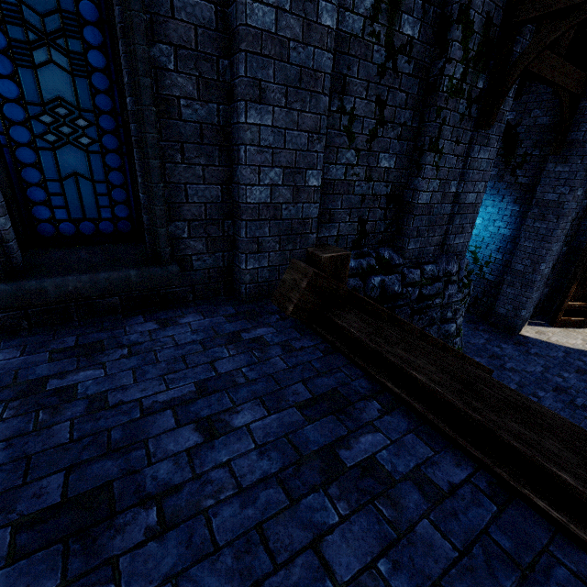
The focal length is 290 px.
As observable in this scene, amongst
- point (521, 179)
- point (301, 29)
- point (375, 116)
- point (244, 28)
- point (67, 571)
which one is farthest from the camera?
point (521, 179)

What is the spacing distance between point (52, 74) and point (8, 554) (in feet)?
11.1

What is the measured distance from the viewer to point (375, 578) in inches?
48.4

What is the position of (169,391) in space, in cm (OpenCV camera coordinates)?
(-91, 71, 214)

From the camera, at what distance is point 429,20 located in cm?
382

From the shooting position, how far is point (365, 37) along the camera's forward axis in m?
3.45

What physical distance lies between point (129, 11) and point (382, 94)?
2.98 m

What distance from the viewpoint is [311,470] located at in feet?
5.42

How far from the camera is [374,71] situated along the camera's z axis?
3680 mm

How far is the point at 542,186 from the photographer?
822 cm

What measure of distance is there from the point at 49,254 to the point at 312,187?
280 cm

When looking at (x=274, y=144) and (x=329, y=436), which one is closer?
(x=329, y=436)

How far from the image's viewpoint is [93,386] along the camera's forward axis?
2133 mm

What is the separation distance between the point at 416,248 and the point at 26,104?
513 centimetres

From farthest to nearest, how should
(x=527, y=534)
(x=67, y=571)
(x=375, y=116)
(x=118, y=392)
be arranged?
(x=375, y=116) > (x=118, y=392) > (x=527, y=534) > (x=67, y=571)

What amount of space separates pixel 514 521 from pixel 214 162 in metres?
3.56

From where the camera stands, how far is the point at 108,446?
1.71 meters

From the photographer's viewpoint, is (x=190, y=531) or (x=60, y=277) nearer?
(x=190, y=531)

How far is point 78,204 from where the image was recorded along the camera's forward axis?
9.74 ft

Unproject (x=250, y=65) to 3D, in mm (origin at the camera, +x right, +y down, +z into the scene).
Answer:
(-389, -2076, 2674)

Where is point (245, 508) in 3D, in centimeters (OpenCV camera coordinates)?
(-24, 106, 145)

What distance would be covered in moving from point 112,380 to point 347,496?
1.82m

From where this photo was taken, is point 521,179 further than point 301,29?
Yes
